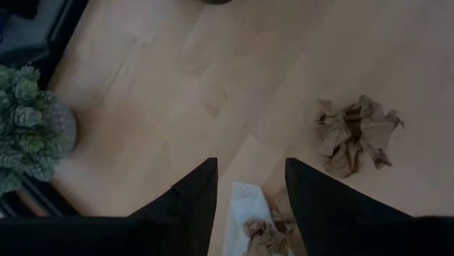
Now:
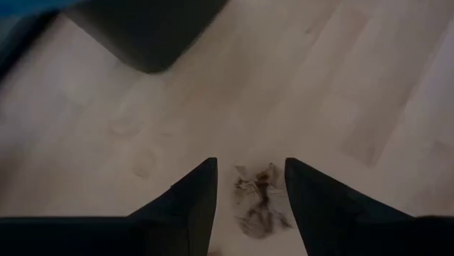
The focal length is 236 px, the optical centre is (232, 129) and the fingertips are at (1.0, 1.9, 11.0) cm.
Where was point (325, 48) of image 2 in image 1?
out of view
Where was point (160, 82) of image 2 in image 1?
[225, 13]
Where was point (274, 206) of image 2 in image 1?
[370, 141]
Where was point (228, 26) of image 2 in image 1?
out of view
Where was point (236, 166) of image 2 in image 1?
[319, 100]
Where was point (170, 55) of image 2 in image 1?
out of view
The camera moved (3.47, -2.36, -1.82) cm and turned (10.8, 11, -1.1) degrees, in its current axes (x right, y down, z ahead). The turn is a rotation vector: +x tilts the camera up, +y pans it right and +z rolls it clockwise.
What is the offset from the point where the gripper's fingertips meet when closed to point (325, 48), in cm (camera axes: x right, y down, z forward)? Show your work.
Same point in image 1: out of view, so can't triangulate
Depth ≈ 29.5 cm
Right of the camera ≈ 11.8 cm
Down from the camera ≈ -10.1 cm
Offset = (right, down, depth) − fingertips = (11.8, -10.1, 29.5) − (1.0, 1.9, 11.0) = (10.8, -12.0, 18.5) cm
If I closed now, would that point be between the fingertips? no
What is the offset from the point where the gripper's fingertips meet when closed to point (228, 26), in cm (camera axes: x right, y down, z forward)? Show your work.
Same point in image 1: out of view, so can't triangulate
Depth ≈ 31.4 cm
Right of the camera = (x − centre x) × depth / focal length = (228 − 232) × 31.4 / 236 = -0.5 cm
Down from the camera = (y − centre y) × depth / focal length = (26 − 129) × 31.4 / 236 = -13.7 cm
Offset = (right, down, depth) − fingertips = (-0.5, -13.7, 31.4) − (1.0, 1.9, 11.0) = (-1.5, -15.6, 20.4) cm
If I closed now, would that point be between the fingertips? no
